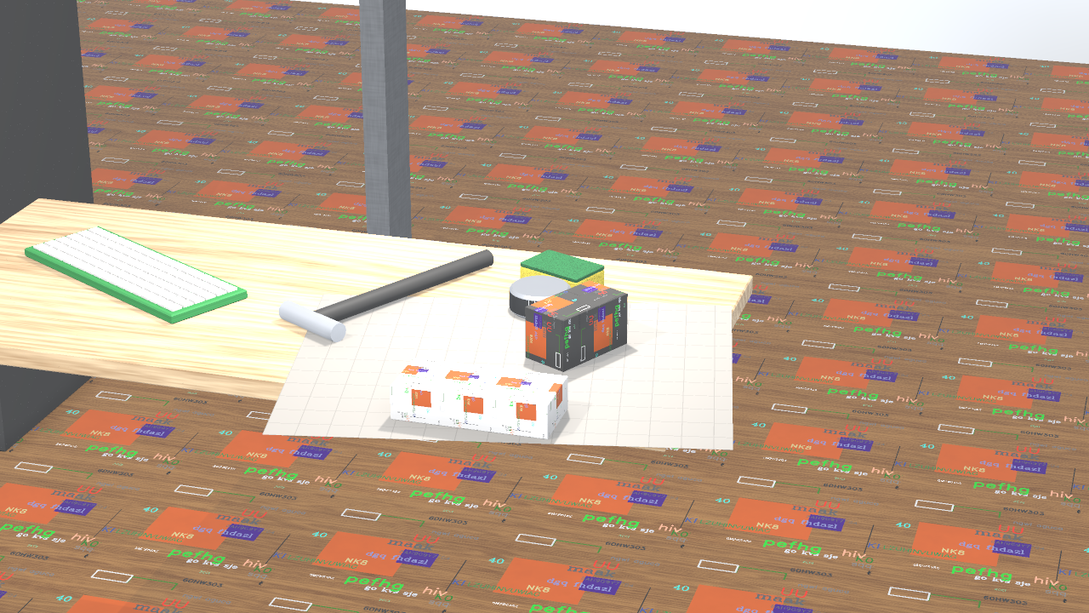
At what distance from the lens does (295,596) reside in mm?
4018

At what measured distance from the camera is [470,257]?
316.4 cm

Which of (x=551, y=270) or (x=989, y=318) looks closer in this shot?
(x=551, y=270)

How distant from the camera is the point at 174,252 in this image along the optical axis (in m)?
3.252

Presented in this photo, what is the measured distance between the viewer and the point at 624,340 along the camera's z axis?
9.635 feet

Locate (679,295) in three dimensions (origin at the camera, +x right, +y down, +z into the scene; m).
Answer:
(0.189, -0.015, 3.098)

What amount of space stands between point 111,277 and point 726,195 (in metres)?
3.076

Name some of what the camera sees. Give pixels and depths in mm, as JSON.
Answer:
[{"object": "box", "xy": [576, 325], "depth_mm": 2854}]

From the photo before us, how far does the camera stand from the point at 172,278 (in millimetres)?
3112

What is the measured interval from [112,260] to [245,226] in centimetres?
24.6

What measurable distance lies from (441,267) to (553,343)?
329mm

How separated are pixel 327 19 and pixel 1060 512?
3.991 m

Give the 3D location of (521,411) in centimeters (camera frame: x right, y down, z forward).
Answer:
(-2.8, 12.7, 267.5)

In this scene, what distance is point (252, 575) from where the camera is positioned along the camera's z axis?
4.089 metres

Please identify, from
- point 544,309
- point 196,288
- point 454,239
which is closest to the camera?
point 544,309

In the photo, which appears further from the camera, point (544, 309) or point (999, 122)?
point (999, 122)

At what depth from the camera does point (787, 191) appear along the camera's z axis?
19.715ft

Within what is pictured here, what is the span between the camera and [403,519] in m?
4.286
